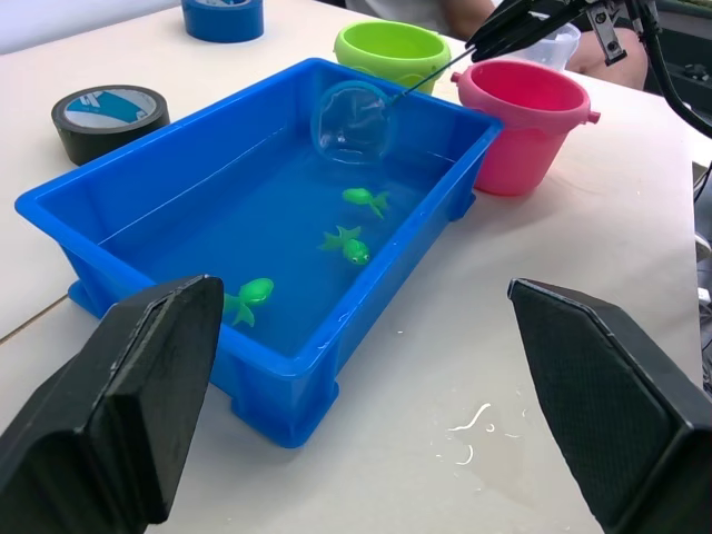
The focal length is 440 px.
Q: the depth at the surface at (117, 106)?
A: ~0.405 meters.
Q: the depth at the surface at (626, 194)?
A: ~0.464 meters.
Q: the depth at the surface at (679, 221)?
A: ~0.438 meters.
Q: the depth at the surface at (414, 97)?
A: ~0.374 meters.
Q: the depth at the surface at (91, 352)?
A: ~0.062 meters.
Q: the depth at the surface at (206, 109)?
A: ~0.321 meters.
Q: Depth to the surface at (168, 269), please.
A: ~0.290 meters.
